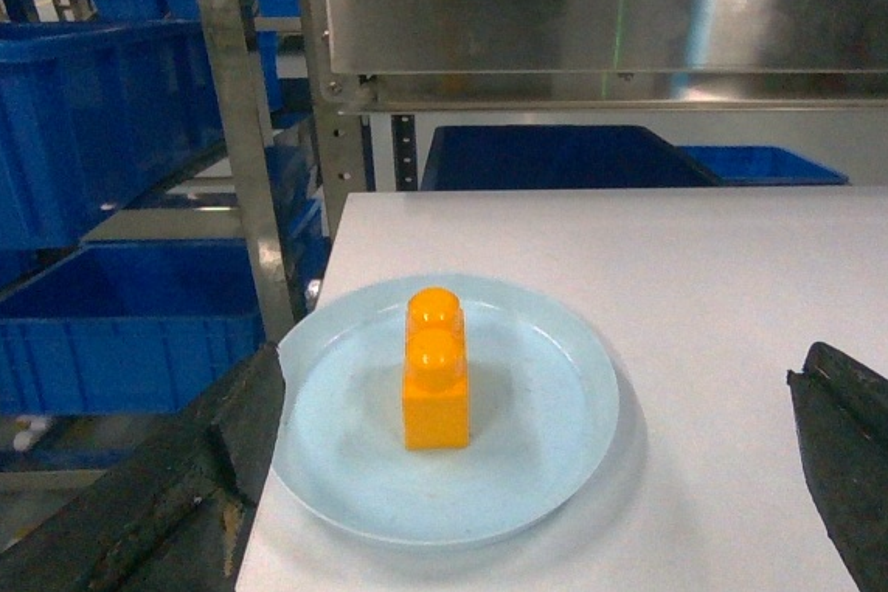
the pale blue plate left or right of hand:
right
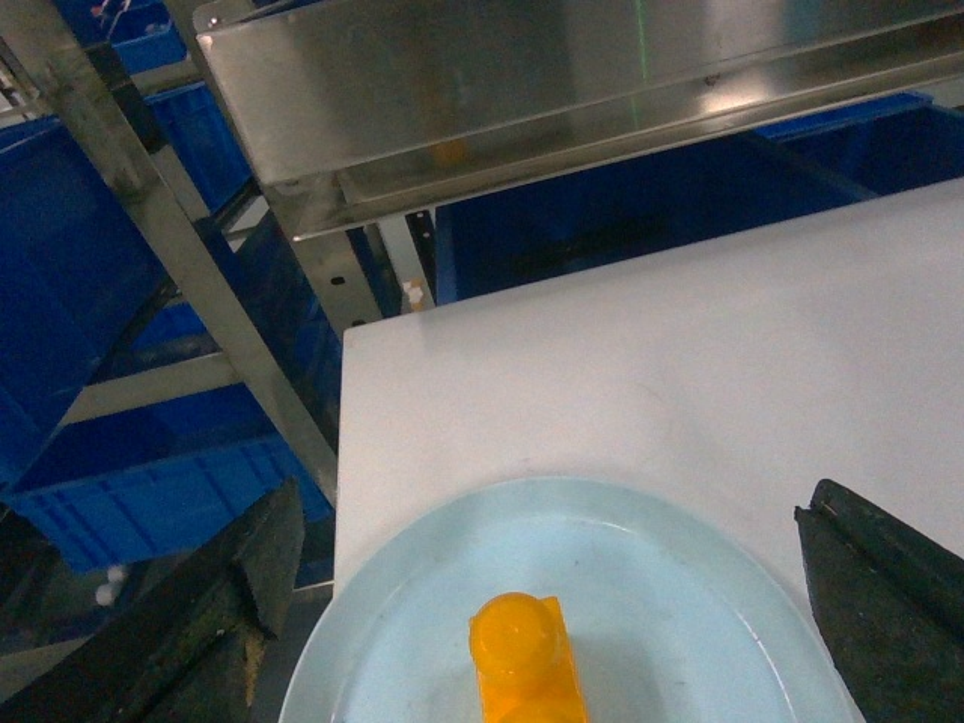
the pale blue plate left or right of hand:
right
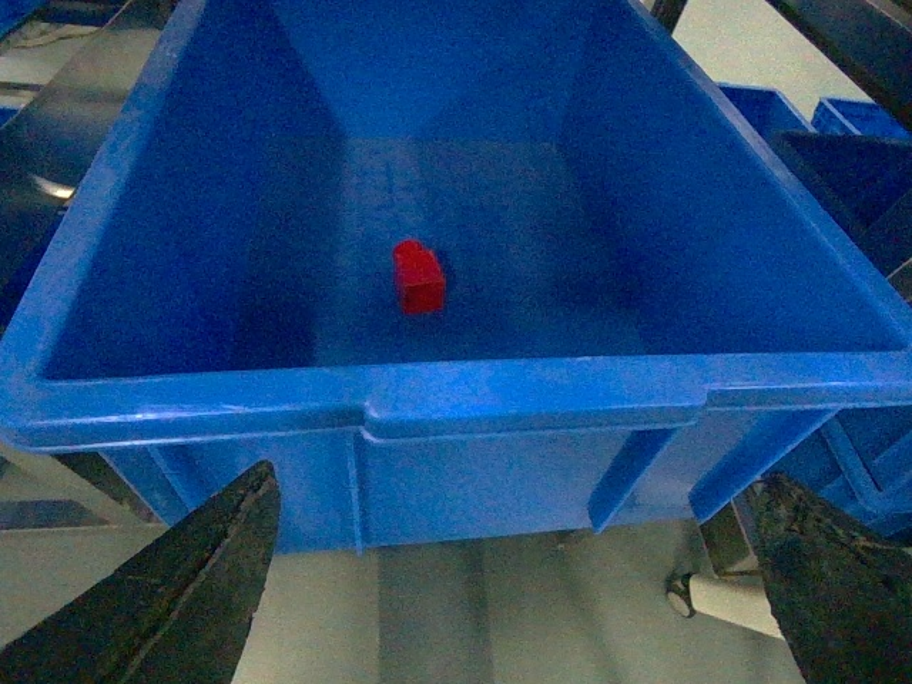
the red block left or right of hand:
left
